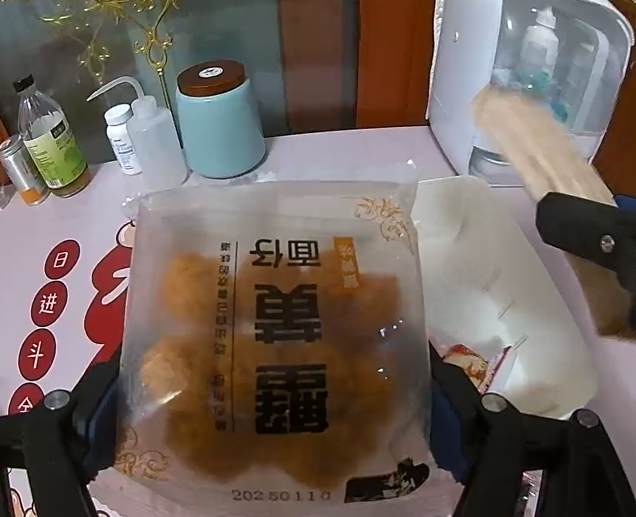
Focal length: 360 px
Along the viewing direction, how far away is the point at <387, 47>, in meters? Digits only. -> 0.461
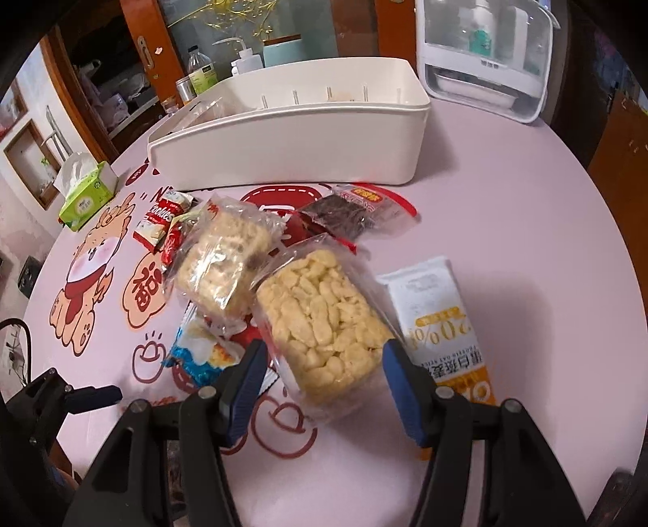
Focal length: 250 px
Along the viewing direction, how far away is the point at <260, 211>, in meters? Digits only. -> 0.163
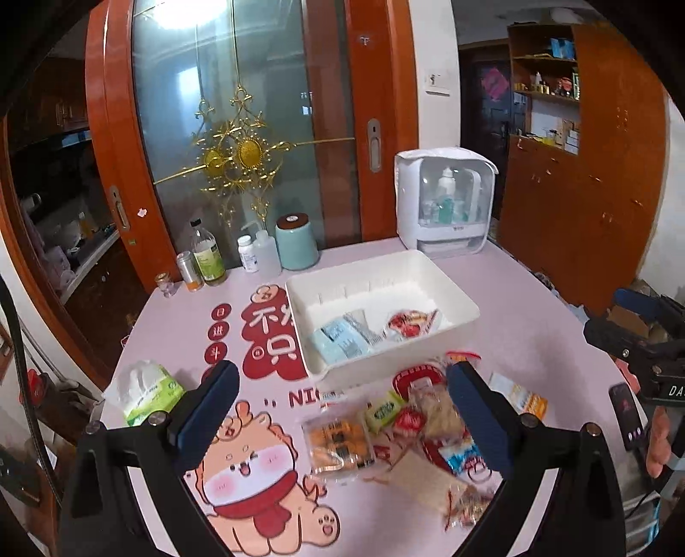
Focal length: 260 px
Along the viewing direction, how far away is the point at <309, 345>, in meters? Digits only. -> 0.480
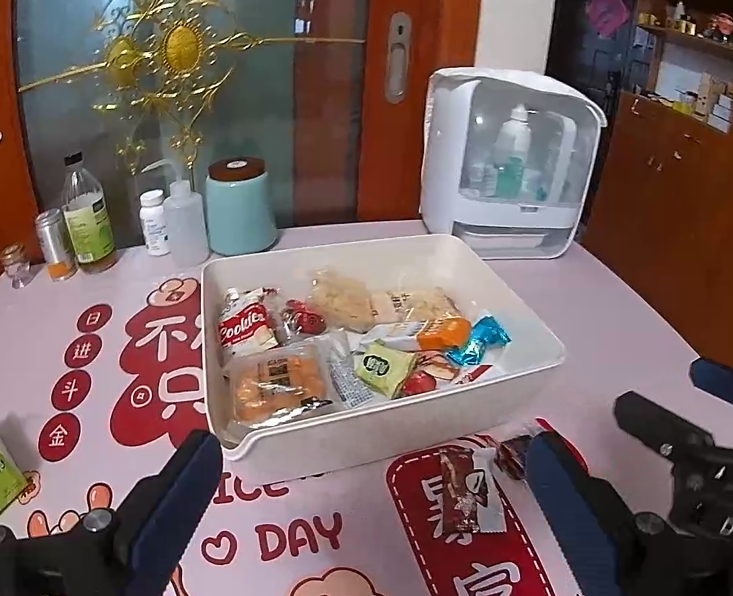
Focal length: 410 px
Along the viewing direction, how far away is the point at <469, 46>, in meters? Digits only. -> 0.598
